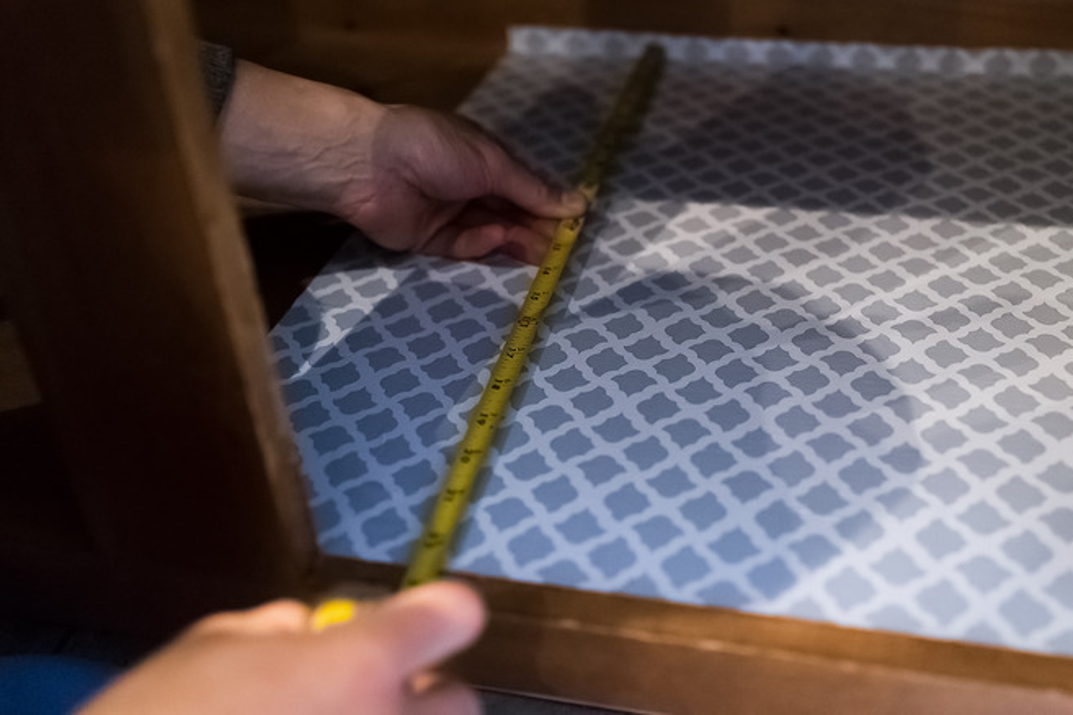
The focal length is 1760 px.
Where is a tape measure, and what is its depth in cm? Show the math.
Pixel: (525, 333)
Edges: (412, 583), (652, 44)
Span in pixels = √((652 − 412)² + (583 − 44)²) = 590 px
True span ≈ 36.6 cm
Depth = focal length × true span ÷ span in pixels = 1760 × 36.6 ÷ 590 = 109.2 cm
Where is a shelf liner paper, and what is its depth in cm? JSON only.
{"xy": [794, 355], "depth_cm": 110.3}
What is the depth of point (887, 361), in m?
1.093
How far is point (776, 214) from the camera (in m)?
1.257
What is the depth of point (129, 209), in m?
0.842
